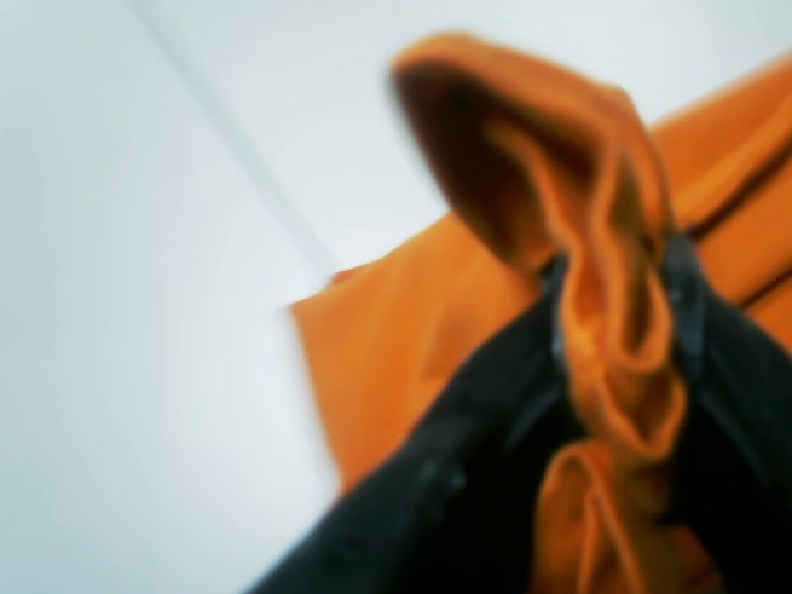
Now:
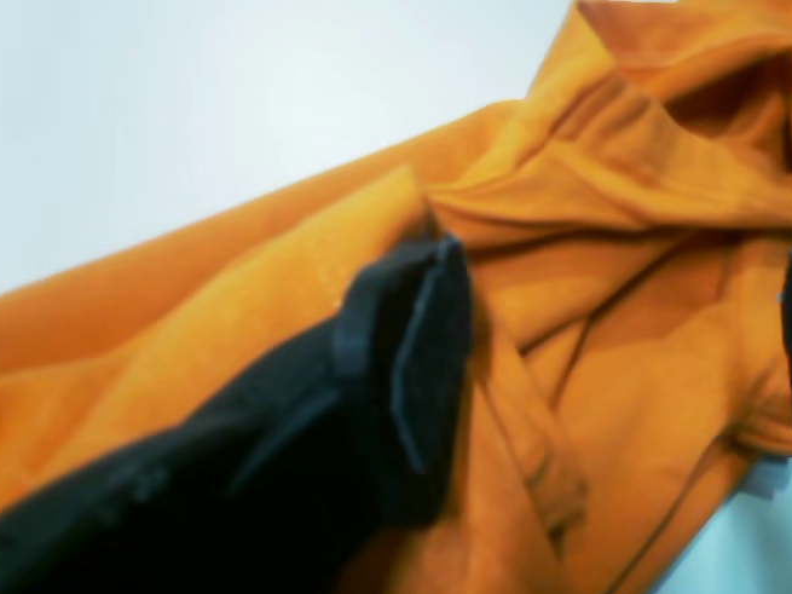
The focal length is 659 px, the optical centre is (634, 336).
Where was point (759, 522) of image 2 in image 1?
out of view
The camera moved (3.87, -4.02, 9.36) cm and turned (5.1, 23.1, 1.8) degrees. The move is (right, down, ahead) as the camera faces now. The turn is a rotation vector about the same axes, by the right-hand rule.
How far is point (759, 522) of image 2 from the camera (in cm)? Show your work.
Same point in image 1: out of view, so can't triangulate
Estimated depth: about 21.2 cm
